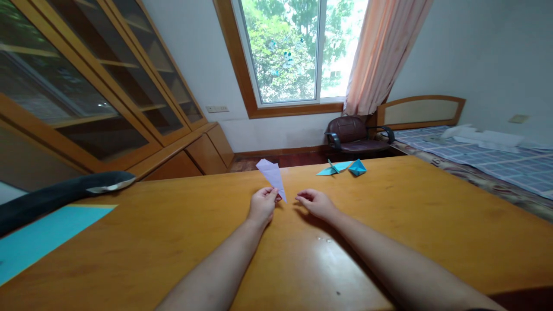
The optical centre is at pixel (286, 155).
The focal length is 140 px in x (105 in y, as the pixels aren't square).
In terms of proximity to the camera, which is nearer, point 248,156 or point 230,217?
point 230,217

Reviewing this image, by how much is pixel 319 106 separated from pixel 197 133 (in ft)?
4.53

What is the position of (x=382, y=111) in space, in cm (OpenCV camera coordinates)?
(111.3, -67.4, 157.5)

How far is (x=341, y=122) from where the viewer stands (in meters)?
1.70

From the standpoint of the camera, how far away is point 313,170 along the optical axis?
59.0cm

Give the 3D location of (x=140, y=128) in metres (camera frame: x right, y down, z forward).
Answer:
(-0.925, -0.226, 0.848)

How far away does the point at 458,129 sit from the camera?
1.52m

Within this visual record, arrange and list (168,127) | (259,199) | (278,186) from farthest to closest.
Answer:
(168,127), (278,186), (259,199)

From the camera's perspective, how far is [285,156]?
76.41 inches

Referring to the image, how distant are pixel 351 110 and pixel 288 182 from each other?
5.446ft

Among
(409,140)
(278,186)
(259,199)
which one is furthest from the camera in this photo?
(409,140)

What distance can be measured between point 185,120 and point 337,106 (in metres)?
1.67

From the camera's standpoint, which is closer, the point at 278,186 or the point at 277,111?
the point at 278,186

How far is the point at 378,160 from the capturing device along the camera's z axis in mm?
643

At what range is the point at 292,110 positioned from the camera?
1623 mm

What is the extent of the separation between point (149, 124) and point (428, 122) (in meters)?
2.79

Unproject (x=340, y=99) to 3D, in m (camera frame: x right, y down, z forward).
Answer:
(0.657, -0.932, 1.685)

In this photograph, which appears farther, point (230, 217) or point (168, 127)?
point (168, 127)

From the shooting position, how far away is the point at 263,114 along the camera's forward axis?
5.267ft

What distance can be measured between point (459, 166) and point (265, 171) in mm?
1427

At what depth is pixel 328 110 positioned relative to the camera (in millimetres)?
1711

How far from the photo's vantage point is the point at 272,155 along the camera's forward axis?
194.4 cm

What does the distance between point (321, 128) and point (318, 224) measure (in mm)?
1671
